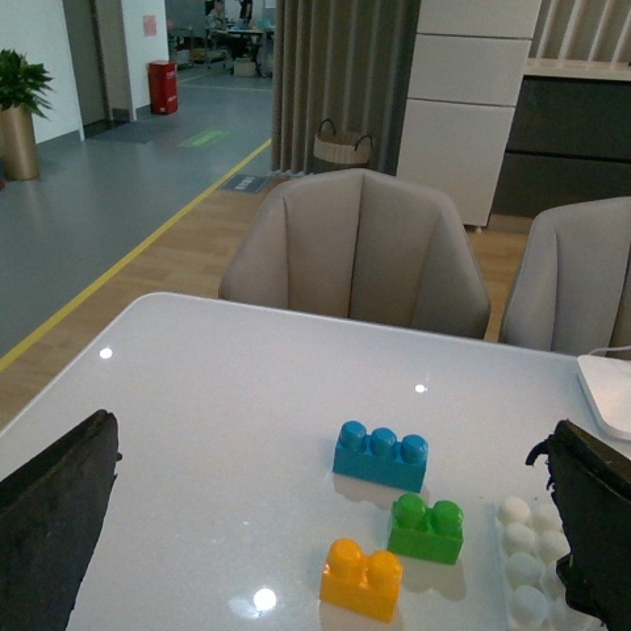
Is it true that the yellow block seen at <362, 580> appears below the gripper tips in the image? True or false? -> True.
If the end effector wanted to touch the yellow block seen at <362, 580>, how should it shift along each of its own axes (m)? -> It's 0.057 meters right, 0.321 meters down and 0.183 meters forward.
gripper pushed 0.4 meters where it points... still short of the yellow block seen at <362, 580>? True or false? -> False.
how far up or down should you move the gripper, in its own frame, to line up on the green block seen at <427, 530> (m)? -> The TCP, moving up or down in the gripper's frame to center on the green block seen at <427, 530>, needs to go 0.324 meters down.
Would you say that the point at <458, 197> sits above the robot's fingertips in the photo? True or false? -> True.
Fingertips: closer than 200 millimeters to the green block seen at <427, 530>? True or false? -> False.
